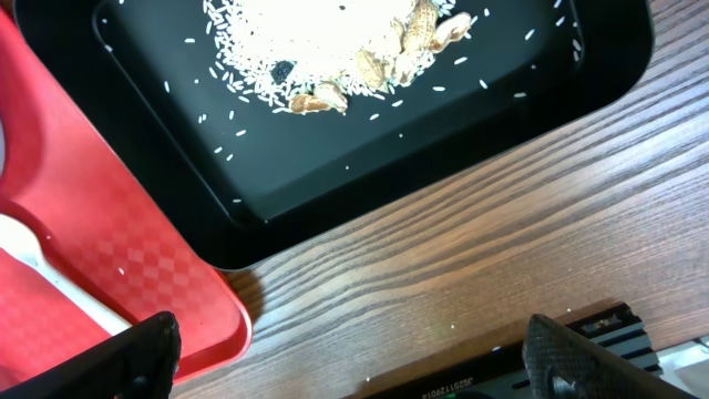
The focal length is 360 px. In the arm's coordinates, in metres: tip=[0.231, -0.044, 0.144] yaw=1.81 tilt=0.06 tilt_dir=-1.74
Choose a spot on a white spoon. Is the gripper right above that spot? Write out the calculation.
White spoon: at (18, 238)
Going straight down, the gripper lands at: (364, 160)
Error right in the image ≈ -0.262 m
Error up in the image ≈ -0.067 m
Image right, in the arm's axes = (cos(yaw), sin(yaw)) = (cos(1.81), sin(1.81)) = (-0.237, 0.972)
Image up, in the arm's axes = (-sin(yaw), cos(yaw)) = (-0.972, -0.237)
Move = error right × image right + error up × image up = -0.262 × (-0.237, 0.972) + (-0.067) × (-0.972, -0.237) = (0.127, -0.239) m
Target = tip + move = (0.231, -0.044) + (0.127, -0.239) = (0.358, -0.283) m
Distance to move = √(0.127² + (-0.239)²) = 0.271 m
Lined up (within 0.02 m)? 0.271 ≥ 0.02, so no
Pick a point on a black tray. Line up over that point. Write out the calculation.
Black tray: at (324, 165)
Going straight down, the gripper lands at: (364, 160)
Error right in the image ≈ -0.027 m
Error up in the image ≈ -0.005 m
Image right, in the arm's axes = (cos(yaw), sin(yaw)) = (cos(1.81), sin(1.81)) = (-0.237, 0.972)
Image up, in the arm's axes = (-sin(yaw), cos(yaw)) = (-0.972, -0.237)
Move = error right × image right + error up × image up = -0.027 × (-0.237, 0.972) + (-0.005) × (-0.972, -0.237) = (0.011, -0.025) m
Target = tip + move = (0.231, -0.044) + (0.011, -0.025) = (0.242, -0.069) m
Distance to move = √(0.011² + (-0.025)²) = 0.027 m
Lined up before moving (within 0.02 m)? 0.027 ≥ 0.02, so no
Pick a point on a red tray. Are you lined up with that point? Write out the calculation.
Red tray: at (72, 193)
Going straight down, the gripper lands at: (364, 160)
Error right in the image ≈ -0.214 m
Error up in the image ≈ -0.030 m
Image right, in the arm's axes = (cos(yaw), sin(yaw)) = (cos(1.81), sin(1.81)) = (-0.237, 0.972)
Image up, in the arm's axes = (-sin(yaw), cos(yaw)) = (-0.972, -0.237)
Move = error right × image right + error up × image up = -0.214 × (-0.237, 0.972) + (-0.030) × (-0.972, -0.237) = (0.080, -0.201) m
Target = tip + move = (0.231, -0.044) + (0.080, -0.201) = (0.311, -0.245) m
Distance to move = √(0.080² + (-0.201)²) = 0.216 m
Lined up (within 0.02 m)? 0.216 ≥ 0.02, so no
